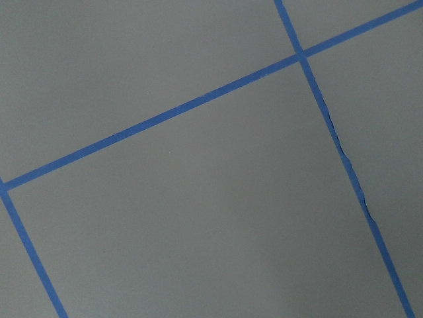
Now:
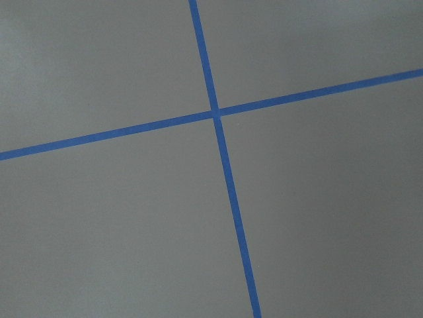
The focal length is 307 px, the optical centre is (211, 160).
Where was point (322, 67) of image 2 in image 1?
[104, 114]
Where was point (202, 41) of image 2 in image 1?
out of view
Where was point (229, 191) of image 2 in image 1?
[37, 264]
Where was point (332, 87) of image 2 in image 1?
[120, 133]
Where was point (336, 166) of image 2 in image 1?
[141, 213]
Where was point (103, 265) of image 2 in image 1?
out of view
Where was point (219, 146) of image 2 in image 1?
[15, 220]
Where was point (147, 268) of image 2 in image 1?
out of view
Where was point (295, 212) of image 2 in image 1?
[110, 269]
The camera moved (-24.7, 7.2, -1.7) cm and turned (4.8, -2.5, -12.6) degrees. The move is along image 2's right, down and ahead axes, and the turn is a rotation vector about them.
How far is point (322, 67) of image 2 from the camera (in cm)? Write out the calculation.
Same point in image 1: (104, 114)
Lens distortion: small
With the camera's turn undone = (104, 114) rotated by (-4.8, 2.5, 12.6) degrees = (129, 120)
Disparity in x = 129 - 322 = -193 px
Pixels from centre = 129 - 211 = -82 px
Depth = (focal length × move right - pixels from centre × move ahead) / disparity = (307 × (-24.7) - (-82) × (-1.7)) / (-193) = (-7582.9 - 139.4) / (-193) = -7722.3 / (-193) = 40.0 cm
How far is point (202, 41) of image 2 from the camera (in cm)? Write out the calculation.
Same point in image 1: out of view, so can't triangulate
Depth ≈ 40.1 cm
